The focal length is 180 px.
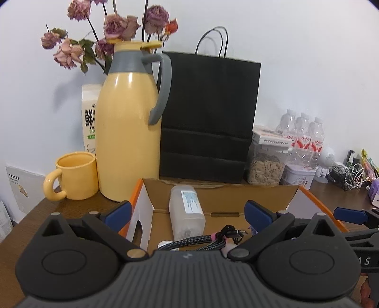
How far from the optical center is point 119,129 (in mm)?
290

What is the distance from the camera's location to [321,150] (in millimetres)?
508

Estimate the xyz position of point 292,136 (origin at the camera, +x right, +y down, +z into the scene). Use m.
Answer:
(0.329, -0.069, 0.491)

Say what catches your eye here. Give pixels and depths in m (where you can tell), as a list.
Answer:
- milk carton (90, 118): 0.362 m
- yellow thermos (127, 132): 0.294 m
- clear plastic bottle (187, 210)
- black paper bag (208, 118): 0.430 m
- yellow mug (76, 175): 0.295 m
- open cardboard box (220, 197): 0.318 m

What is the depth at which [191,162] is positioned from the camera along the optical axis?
462mm

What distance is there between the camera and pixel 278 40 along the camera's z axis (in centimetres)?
43.4

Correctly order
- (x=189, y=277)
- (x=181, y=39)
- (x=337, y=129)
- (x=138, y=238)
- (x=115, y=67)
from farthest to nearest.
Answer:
(x=337, y=129), (x=181, y=39), (x=115, y=67), (x=138, y=238), (x=189, y=277)

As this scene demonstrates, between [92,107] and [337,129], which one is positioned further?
[337,129]

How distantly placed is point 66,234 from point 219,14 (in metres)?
0.623

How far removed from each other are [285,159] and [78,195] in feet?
1.693

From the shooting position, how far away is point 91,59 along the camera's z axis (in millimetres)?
336

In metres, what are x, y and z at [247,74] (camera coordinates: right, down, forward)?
(0.145, -0.203, 0.380)

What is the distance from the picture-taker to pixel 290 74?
0.473 metres

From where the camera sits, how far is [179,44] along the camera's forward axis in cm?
45.7

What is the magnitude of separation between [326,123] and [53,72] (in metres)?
1.082

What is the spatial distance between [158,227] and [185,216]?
0.080 meters

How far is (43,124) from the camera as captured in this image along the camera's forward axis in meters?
0.550

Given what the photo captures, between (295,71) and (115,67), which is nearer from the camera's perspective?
(115,67)
